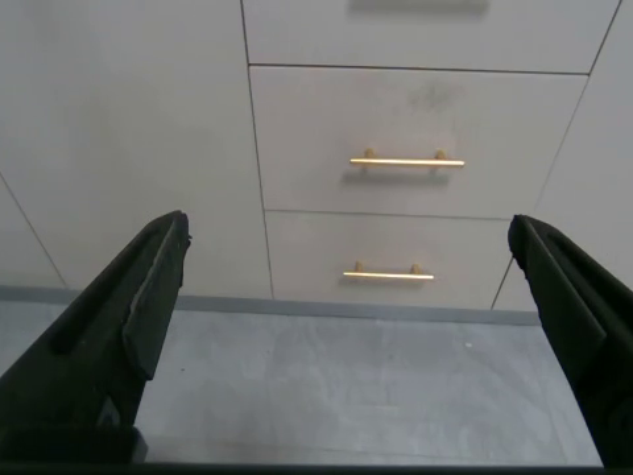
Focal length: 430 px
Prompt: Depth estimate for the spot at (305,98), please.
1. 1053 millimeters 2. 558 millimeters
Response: 2. 558 millimeters

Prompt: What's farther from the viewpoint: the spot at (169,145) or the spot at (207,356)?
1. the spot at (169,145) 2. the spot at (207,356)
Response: 2. the spot at (207,356)

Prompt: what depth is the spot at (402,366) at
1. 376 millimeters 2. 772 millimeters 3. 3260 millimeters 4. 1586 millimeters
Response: 2. 772 millimeters

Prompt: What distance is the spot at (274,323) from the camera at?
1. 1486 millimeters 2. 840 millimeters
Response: 2. 840 millimeters

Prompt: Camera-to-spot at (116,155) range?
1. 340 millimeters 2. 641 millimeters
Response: 2. 641 millimeters

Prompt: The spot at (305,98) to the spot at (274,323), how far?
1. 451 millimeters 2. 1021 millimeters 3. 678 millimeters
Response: 1. 451 millimeters

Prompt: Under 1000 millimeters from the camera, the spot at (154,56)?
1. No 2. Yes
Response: 2. Yes

